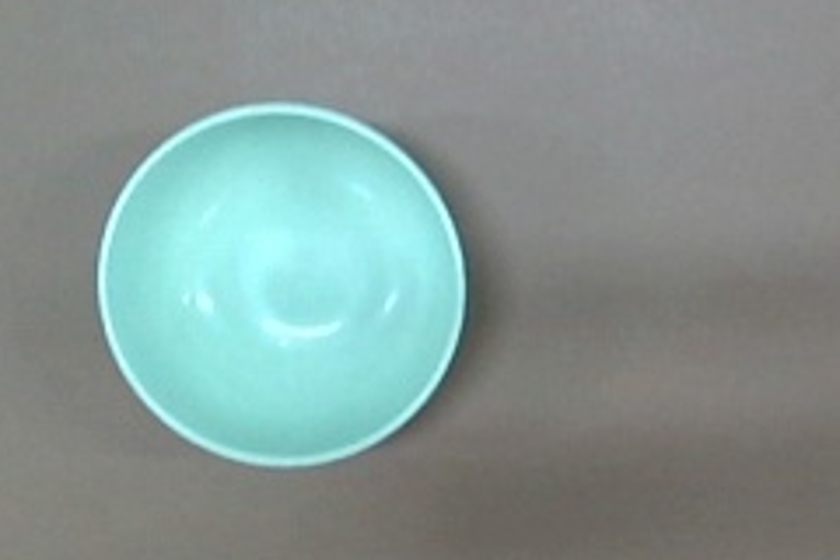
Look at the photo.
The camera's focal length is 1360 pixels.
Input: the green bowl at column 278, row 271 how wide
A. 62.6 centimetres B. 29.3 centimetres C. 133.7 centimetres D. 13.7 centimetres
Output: D.
